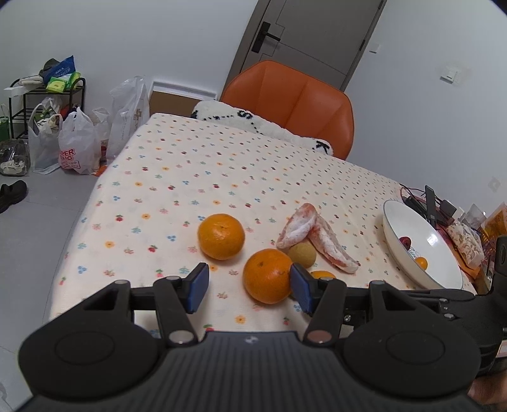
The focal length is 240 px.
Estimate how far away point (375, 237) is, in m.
0.33
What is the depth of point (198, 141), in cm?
36.0
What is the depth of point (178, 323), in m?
0.07
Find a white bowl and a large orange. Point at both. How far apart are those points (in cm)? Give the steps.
White bowl: at (402, 221), depth ≈ 38.1 cm
Large orange: at (266, 279), depth ≈ 16.5 cm
Offset in the image plane ≈ 27.6 cm
Depth offset = 38.1 − 16.5 = 21.6 cm
Straight-line distance = √(offset in the image plane² + depth offset²) = √(27.6² + 21.6²) = 35.0 cm
